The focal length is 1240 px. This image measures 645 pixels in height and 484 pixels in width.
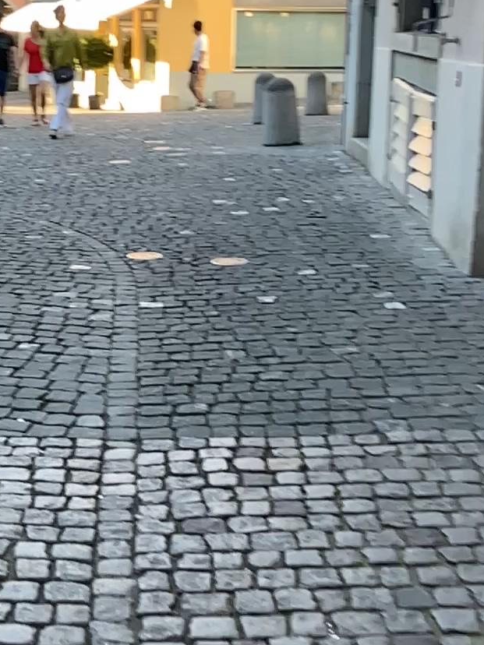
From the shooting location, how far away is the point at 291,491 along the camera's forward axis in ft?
11.1

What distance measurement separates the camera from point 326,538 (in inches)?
122

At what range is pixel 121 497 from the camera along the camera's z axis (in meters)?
3.34

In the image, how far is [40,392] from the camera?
418cm

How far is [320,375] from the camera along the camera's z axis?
4.40 meters

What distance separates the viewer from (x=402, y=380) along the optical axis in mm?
4321
